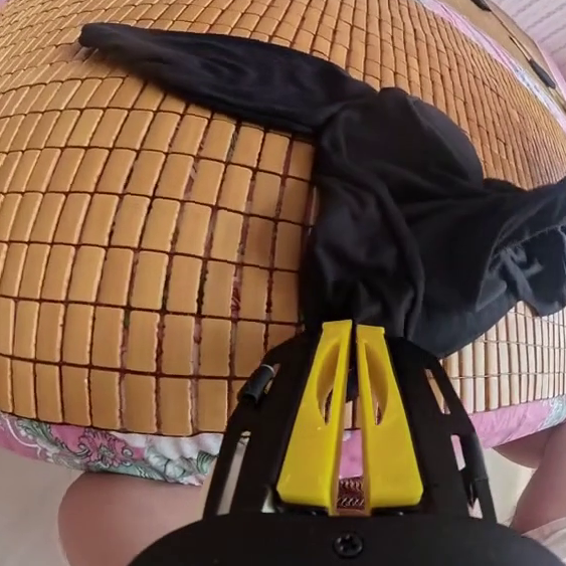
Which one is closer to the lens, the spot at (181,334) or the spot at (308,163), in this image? spot at (181,334)
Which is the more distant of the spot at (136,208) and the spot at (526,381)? spot at (526,381)
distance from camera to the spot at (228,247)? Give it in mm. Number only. 200
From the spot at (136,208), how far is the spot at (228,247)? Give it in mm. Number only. 73
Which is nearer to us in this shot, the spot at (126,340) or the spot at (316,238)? spot at (126,340)
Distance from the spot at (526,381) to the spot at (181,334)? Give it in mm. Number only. 381
